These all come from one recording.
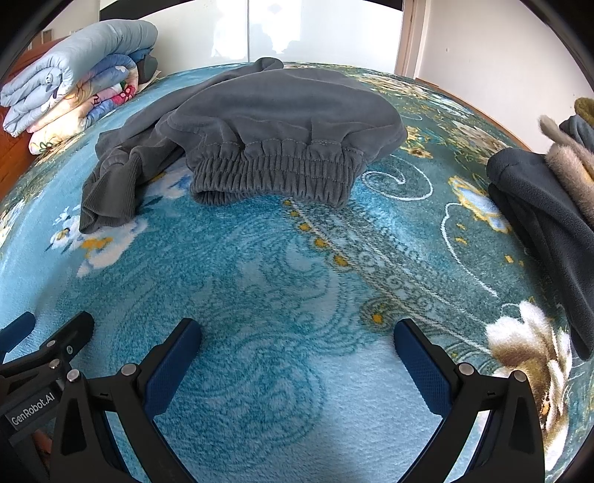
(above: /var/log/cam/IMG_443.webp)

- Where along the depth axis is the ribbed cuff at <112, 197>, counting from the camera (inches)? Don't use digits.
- Six inches.
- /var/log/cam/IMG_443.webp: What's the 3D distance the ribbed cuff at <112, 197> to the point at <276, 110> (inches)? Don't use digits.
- Six inches.
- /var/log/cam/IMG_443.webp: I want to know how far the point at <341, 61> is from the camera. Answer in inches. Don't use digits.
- Forty-one inches.
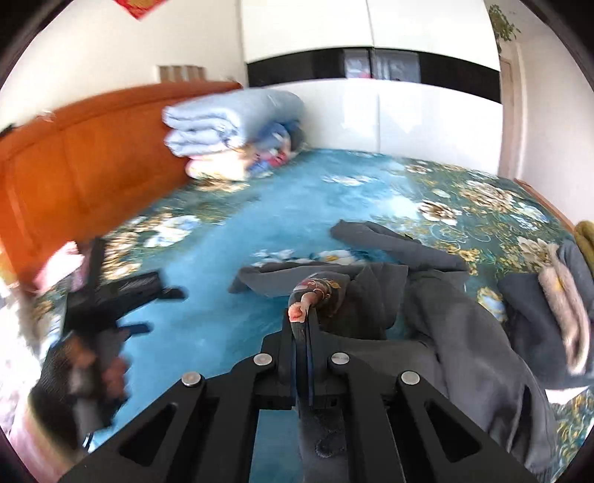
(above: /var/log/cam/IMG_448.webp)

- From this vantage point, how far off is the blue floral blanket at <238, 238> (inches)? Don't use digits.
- Twenty-two inches.
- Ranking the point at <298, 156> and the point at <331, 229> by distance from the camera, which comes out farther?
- The point at <298, 156>.
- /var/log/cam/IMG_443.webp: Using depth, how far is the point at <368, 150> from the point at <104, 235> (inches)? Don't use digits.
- Nine inches.
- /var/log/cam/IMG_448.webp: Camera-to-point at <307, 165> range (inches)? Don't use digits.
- Forty-three inches.
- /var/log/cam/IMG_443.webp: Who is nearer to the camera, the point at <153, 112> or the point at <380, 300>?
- The point at <380, 300>.
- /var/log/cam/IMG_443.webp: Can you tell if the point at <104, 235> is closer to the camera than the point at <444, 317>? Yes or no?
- No.
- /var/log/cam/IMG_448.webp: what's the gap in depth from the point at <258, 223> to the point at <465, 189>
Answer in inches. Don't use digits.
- Five inches.
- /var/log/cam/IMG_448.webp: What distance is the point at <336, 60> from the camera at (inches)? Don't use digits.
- Forty-six inches.
